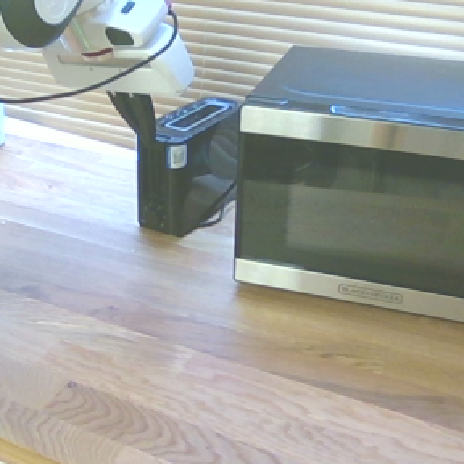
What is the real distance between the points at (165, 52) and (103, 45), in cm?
6.7
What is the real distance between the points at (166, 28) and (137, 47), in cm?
4.0
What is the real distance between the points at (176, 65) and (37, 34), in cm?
16.6
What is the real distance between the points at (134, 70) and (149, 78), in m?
0.019
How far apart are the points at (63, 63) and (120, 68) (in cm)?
8.6
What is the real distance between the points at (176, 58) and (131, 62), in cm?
5.9
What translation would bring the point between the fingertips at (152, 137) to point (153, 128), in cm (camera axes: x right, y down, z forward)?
0.4, -0.9, -2.2
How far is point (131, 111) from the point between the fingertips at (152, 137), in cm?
5.7
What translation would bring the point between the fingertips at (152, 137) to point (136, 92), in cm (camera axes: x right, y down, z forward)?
-1.3, -4.2, -8.2
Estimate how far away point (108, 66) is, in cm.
74.6
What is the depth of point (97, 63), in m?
0.751
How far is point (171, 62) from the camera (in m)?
0.693
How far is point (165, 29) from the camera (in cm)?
69.2
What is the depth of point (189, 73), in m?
0.721
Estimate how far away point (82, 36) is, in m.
0.685
